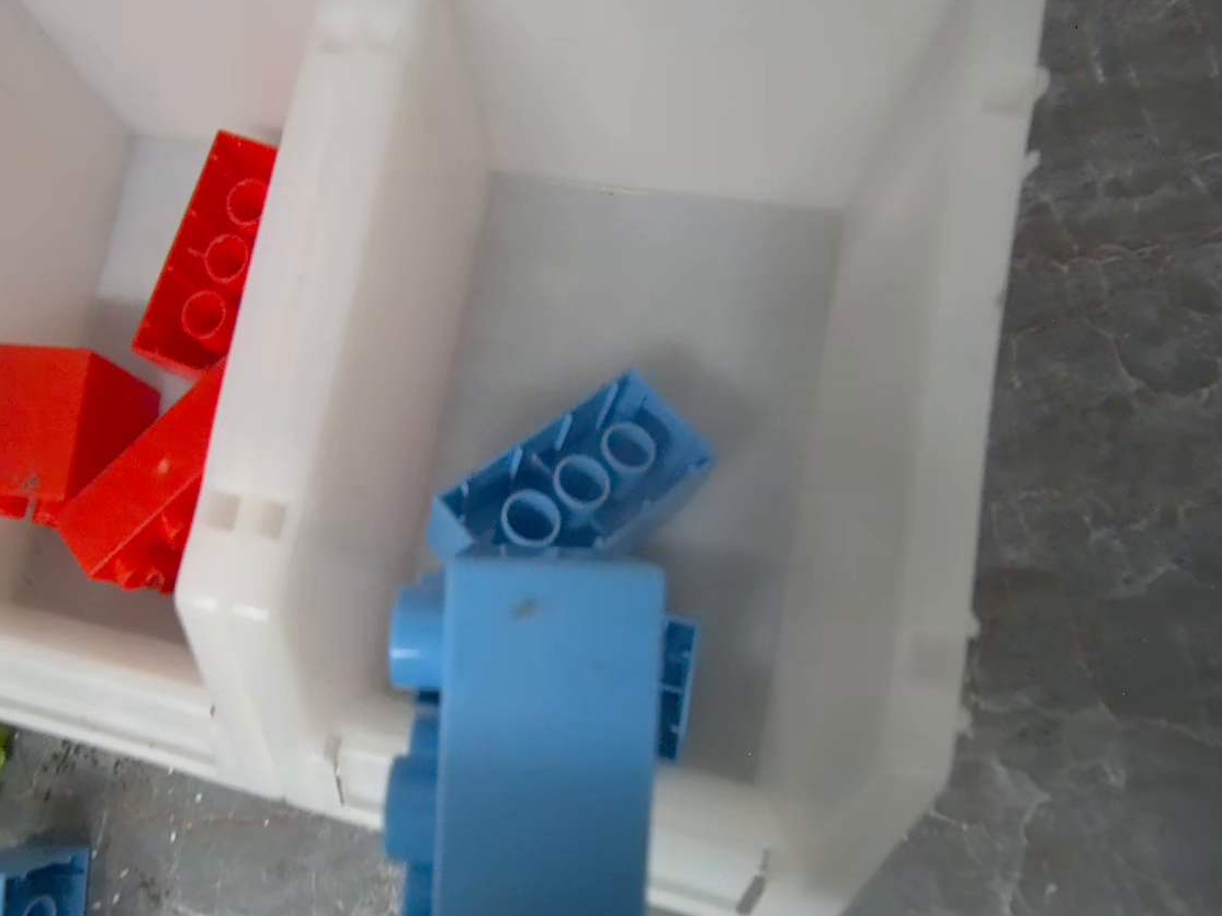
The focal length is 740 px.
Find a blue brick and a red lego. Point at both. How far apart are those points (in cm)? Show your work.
Blue brick: pixel (6, 905), depth ~ 18.4 cm
Red lego: pixel (64, 411), depth ~ 19.3 cm
Difference in the image plane ~ 11.7 cm
Depth difference = 19.3 - 18.4 = 0.9 cm
Distance = sqrt(difference in the image plane**2 + depth difference**2) = sqrt(11.7**2 + 0.9**2) = 11.7 cm
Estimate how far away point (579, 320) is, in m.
0.21
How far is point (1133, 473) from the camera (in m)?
0.18
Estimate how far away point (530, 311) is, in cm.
20.8
